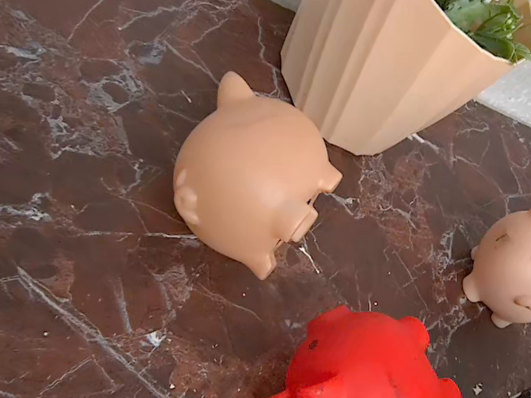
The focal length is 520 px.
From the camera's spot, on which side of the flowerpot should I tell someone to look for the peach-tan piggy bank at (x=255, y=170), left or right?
Left.
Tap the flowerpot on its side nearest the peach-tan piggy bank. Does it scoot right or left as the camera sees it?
Right.
